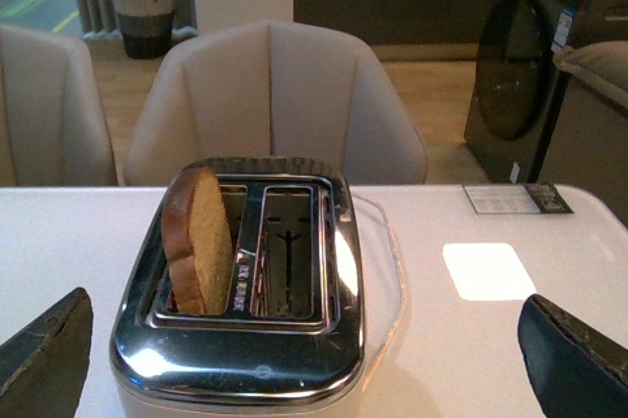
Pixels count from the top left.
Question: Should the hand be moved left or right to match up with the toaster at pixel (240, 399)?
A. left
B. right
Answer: A

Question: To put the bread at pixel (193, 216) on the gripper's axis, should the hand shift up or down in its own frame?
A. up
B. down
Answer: B

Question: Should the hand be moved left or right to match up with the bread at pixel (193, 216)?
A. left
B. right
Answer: A

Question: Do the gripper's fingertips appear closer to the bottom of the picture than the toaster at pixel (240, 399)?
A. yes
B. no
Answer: B

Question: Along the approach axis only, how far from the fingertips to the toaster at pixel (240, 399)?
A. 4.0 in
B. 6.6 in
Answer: A

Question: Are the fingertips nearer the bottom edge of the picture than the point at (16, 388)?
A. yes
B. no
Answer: B

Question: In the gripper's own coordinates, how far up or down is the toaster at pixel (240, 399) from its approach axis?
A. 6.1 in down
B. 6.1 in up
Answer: A

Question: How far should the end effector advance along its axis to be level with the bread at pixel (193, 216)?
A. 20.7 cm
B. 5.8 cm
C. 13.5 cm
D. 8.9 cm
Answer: A

